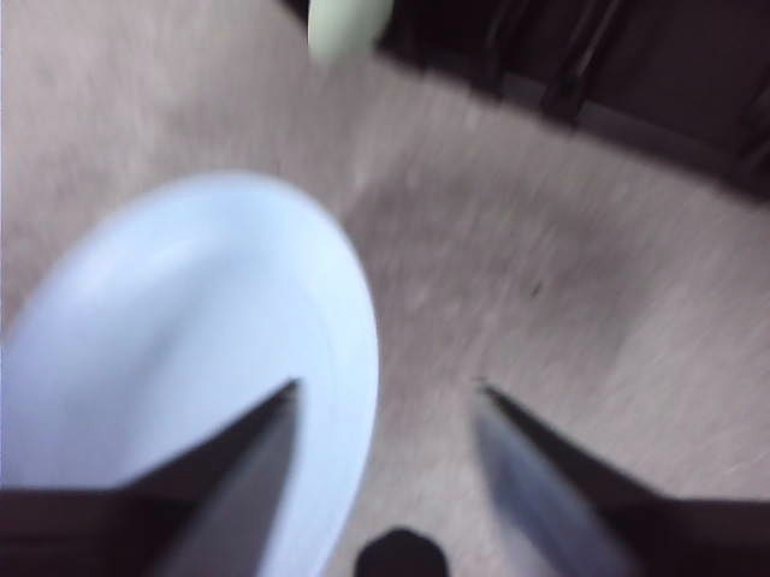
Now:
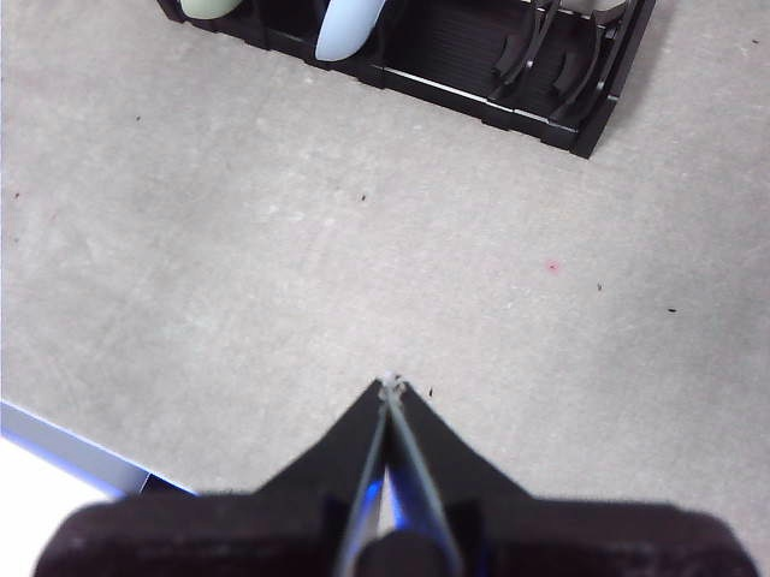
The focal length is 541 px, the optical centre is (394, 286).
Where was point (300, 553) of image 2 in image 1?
on the gripper
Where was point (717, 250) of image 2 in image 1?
out of view
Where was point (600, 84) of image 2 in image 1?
out of view
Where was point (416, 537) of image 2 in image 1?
on the gripper
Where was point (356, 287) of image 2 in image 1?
hidden
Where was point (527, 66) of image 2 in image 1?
out of view
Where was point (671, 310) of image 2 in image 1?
out of view
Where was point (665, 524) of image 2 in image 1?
on the gripper
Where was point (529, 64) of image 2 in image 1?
out of view
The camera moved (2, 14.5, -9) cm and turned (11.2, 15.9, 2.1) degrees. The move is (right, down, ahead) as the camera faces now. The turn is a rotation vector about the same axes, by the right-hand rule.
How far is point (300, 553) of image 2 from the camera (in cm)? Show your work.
Same point in image 1: it moves with the camera, so can't triangulate
Estimated depth ≈ 5.3 cm
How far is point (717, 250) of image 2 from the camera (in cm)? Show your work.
Same point in image 1: out of view, so can't triangulate
Estimated depth ≈ 40.9 cm
